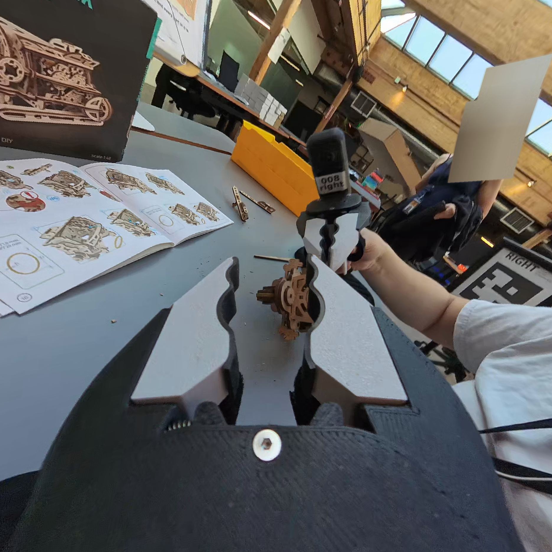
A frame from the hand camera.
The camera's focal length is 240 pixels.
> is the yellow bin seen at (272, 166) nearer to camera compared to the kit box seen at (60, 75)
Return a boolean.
False
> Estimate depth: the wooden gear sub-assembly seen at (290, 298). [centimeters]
Approximately 20.4 centimeters
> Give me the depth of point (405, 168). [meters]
Approximately 1.235 meters
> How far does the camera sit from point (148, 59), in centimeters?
Approximately 26.4 centimeters
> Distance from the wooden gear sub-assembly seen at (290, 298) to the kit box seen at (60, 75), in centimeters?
Approximately 29.7 centimeters
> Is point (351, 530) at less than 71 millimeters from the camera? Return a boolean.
True
